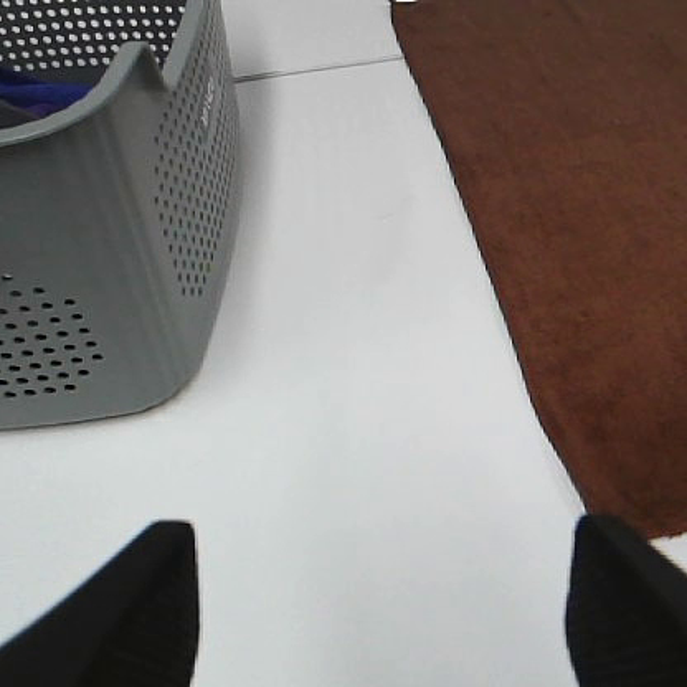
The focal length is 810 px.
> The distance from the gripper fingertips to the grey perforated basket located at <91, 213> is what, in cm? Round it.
28
